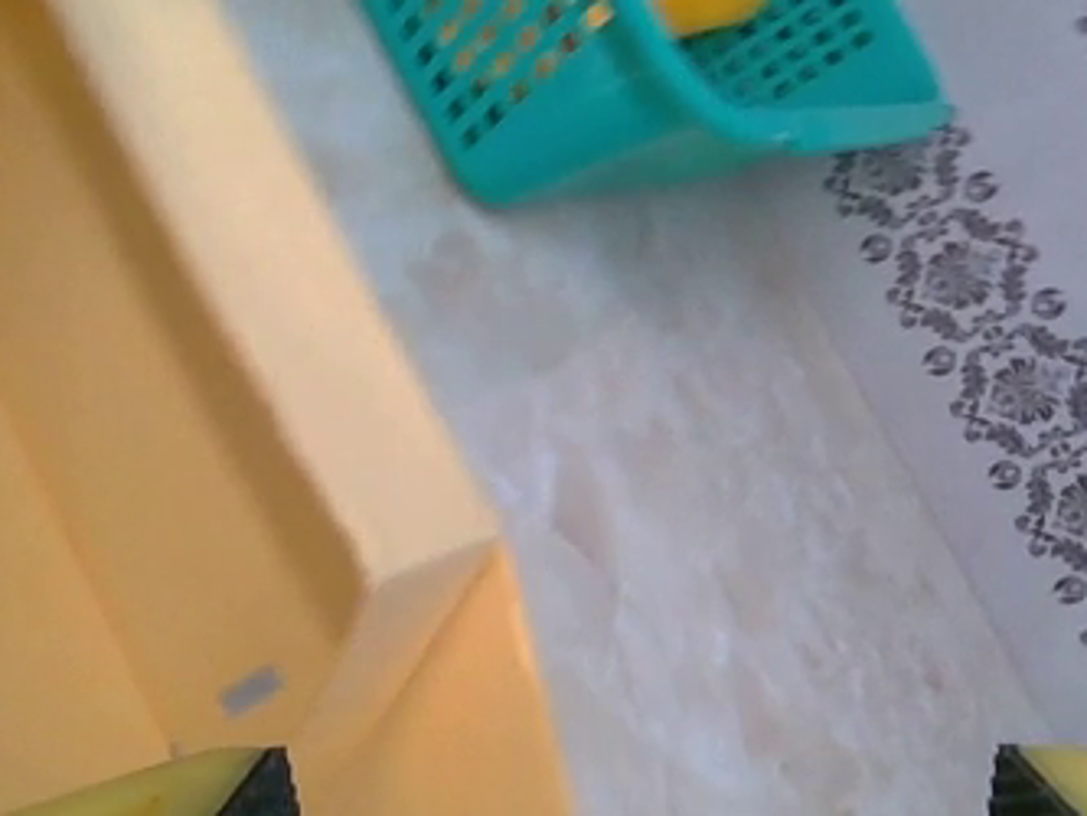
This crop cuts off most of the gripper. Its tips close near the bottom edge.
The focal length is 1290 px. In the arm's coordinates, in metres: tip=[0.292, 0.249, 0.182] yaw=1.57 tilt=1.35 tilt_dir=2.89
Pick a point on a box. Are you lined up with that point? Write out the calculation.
Box: at (21, 380)
Going straight down, the gripper lands: below the image
Offset right in the image ~ -0.016 m
Offset up in the image ~ 0.125 m
Image right, in the arm's axes = (cos(yaw), sin(yaw)) = (cos(1.57), sin(1.57)) = (0.001, 1.000)
Image up, in the arm's axes = (-sin(yaw), cos(yaw)) = (-1.000, 0.001)
Move = offset right * image right + offset up * image up = -0.016 * (0.001, 1.000) + 0.125 * (-1.000, 0.001) = (-0.125, -0.016) m
Goal = tip + move = (0.292, 0.249) + (-0.125, -0.016) = (0.167, 0.233) m
Distance to move = sqrt((-0.125)**2 + (-0.016)**2) = 0.126 m
Lined up (within 0.02 m)? 0.126 >= 0.02, so no
